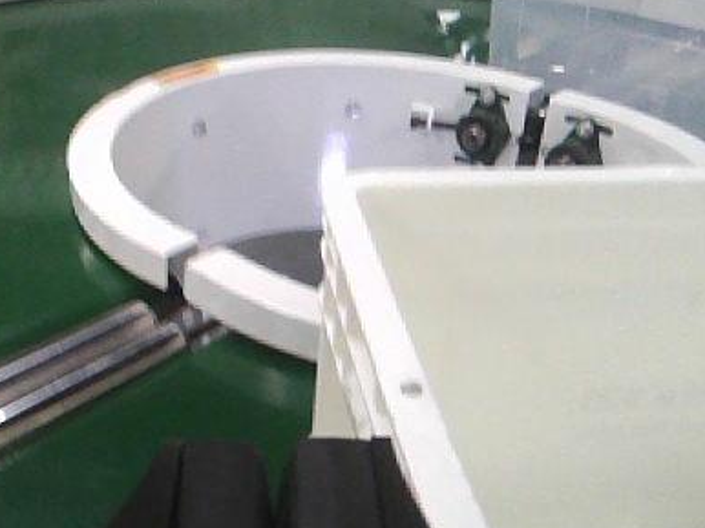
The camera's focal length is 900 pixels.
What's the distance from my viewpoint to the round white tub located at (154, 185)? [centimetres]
approximately 98.8 cm

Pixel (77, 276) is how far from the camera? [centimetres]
approximately 70.4 cm

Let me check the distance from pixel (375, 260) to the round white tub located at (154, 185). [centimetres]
approximately 71.0 cm

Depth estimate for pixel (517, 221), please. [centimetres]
approximately 39.1 cm

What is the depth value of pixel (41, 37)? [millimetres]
approximately 1241 mm

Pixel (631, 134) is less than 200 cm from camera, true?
yes

